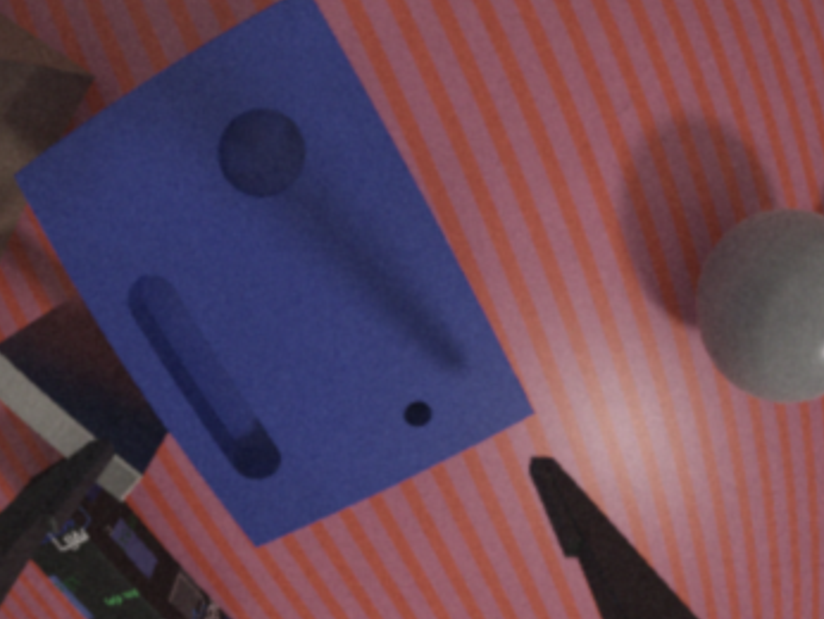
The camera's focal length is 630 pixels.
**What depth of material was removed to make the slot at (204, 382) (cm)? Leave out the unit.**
1.1

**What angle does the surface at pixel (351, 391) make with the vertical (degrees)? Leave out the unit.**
90

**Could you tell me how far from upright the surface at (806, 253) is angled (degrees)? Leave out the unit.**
39

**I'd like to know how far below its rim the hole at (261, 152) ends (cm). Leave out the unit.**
0.7

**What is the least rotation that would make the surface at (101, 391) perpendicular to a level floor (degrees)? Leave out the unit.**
0

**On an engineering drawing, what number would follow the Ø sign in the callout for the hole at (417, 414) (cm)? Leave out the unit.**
0.7

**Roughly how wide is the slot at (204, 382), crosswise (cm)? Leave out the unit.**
1.3

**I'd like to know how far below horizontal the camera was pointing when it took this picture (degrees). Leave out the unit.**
74

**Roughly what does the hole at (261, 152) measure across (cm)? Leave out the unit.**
1.9

